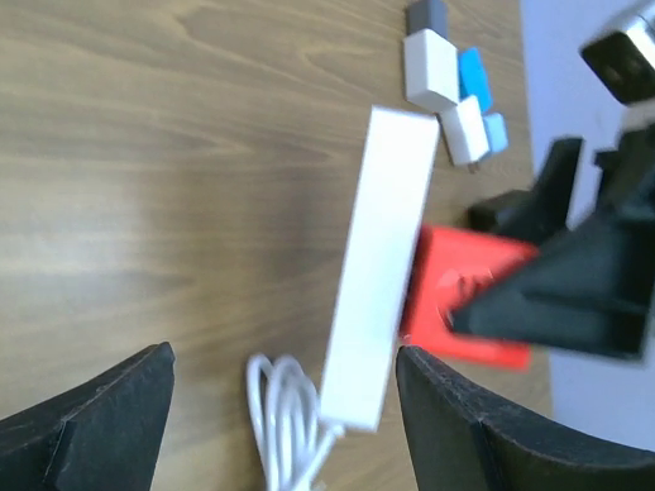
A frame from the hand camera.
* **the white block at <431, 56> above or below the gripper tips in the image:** Above.
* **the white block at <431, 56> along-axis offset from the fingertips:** 0.359m.
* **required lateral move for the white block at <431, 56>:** Right.
